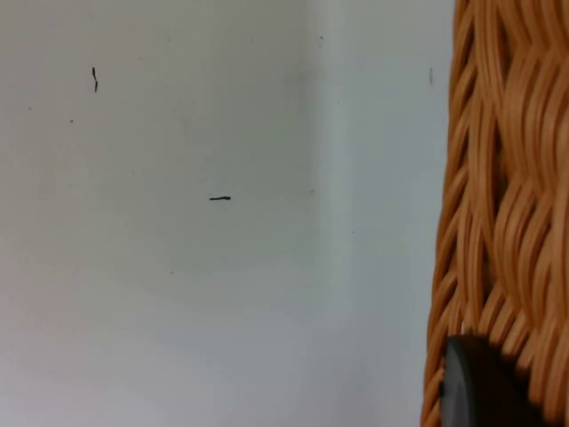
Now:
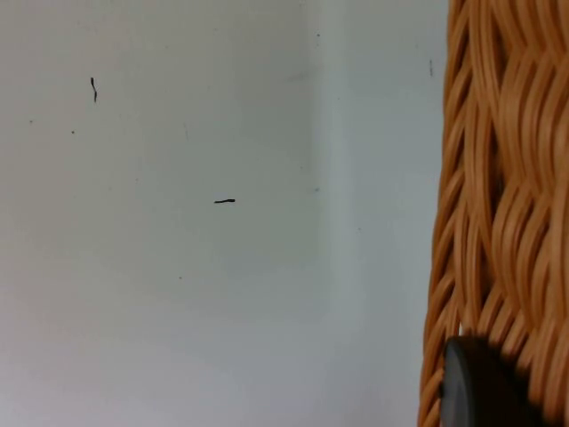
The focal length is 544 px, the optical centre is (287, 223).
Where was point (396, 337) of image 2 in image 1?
[384, 342]
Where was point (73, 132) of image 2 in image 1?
[71, 120]
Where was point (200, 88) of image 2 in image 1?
[200, 84]
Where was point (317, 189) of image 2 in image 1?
[313, 190]
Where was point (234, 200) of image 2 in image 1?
[229, 198]
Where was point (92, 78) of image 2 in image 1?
[93, 68]
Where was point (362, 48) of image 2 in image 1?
[364, 52]
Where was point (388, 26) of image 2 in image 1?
[391, 32]
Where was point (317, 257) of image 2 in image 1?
[310, 259]
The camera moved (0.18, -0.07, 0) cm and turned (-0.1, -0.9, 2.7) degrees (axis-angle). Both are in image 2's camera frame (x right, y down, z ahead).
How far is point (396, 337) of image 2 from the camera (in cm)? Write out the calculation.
Match in image 1: (384, 342)
Lens distortion: small
Corrected for the turn = (384, 342) rotated by (0.1, 0.9, -2.7) degrees = (398, 336)
Disparity in x = 398 - 396 = 2 px, too small to triangulate
Depth ~ 42.8 cm
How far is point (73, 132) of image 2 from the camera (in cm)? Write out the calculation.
Match in image 1: (71, 120)
Lens distortion: small
Corrected for the turn = (71, 120) rotated by (0.1, 0.9, -2.7) degrees = (76, 130)
Disparity in x = 76 - 73 = 3 px, too small to triangulate
Depth ~ 31.1 cm
